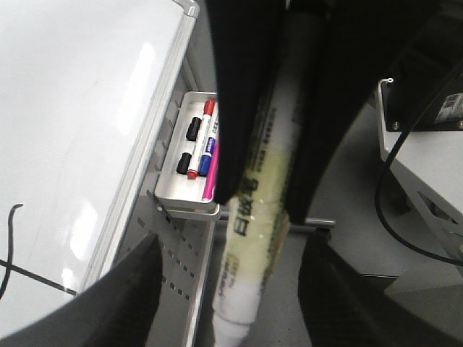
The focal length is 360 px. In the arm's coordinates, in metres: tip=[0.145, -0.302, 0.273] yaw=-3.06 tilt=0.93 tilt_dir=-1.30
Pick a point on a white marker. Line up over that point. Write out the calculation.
White marker: at (193, 166)
Where the gripper would land: (232, 263)
Gap right in the picture ~ -0.125 m
Gap up in the picture ~ 0.233 m
Picture right, in the arm's axes = (cos(yaw), sin(yaw)) = (cos(-3.06), sin(-3.06)) = (-0.997, -0.082)
Picture up, in the arm's axes = (-sin(yaw), cos(yaw)) = (0.082, -0.997)
Move = gap right * picture right + gap up * picture up = -0.125 * (-0.997, -0.082) + 0.233 * (0.082, -0.997) = (0.144, -0.222) m
Goal = tip + move = (0.145, -0.302) + (0.144, -0.222) = (0.289, -0.524) m
Length of the move = sqrt(0.144**2 + (-0.222)**2) = 0.265 m
Lined up already (within 0.02 m)? 0.265 >= 0.02, so no
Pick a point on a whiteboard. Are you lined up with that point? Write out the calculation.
Whiteboard: at (84, 64)
Where the gripper would land: (232, 263)
Gap right in the picture ~ -0.177 m
Gap up in the picture ~ 0.234 m
Picture right, in the arm's axes = (cos(yaw), sin(yaw)) = (cos(-3.06), sin(-3.06)) = (-0.997, -0.082)
Picture up, in the arm's axes = (-sin(yaw), cos(yaw)) = (0.082, -0.997)
Move = gap right * picture right + gap up * picture up = -0.177 * (-0.997, -0.082) + 0.234 * (0.082, -0.997) = (0.196, -0.219) m
Goal = tip + move = (0.145, -0.302) + (0.196, -0.219) = (0.341, -0.521) m
Length of the move = sqrt(0.196**2 + (-0.219)**2) = 0.294 m
Lined up (within 0.02 m)? 0.294 >= 0.02, so no
